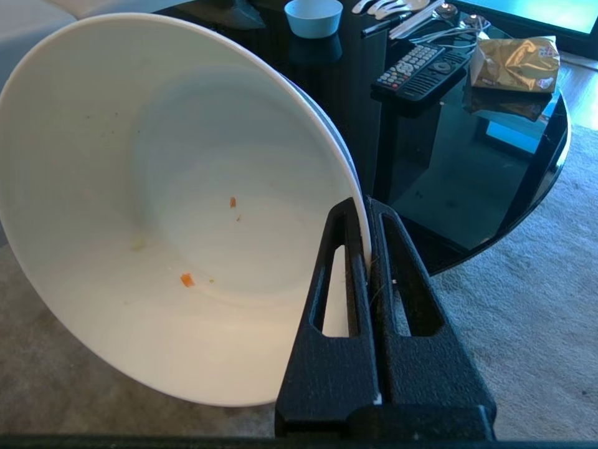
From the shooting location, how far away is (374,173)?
21.99 inches

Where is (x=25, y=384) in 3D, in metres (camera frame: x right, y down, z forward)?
(-0.543, 0.319, 0.836)

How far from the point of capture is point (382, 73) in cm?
73.1

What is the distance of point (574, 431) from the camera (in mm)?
697

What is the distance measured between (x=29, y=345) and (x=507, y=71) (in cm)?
109.2

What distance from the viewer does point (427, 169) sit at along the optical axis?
0.555 m

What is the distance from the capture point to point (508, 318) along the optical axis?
871 mm

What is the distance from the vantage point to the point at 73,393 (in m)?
0.815

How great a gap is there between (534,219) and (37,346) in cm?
125.3

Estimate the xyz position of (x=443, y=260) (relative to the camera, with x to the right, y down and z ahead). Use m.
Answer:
(0.167, 0.042, 0.452)

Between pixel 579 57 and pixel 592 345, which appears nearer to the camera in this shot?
pixel 592 345

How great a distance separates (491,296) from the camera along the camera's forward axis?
91.3 centimetres

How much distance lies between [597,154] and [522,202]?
3.267ft

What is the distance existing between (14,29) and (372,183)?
1.012 meters

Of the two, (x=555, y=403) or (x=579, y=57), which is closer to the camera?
(x=555, y=403)

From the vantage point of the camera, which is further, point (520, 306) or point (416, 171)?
point (520, 306)

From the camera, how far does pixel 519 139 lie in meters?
0.580
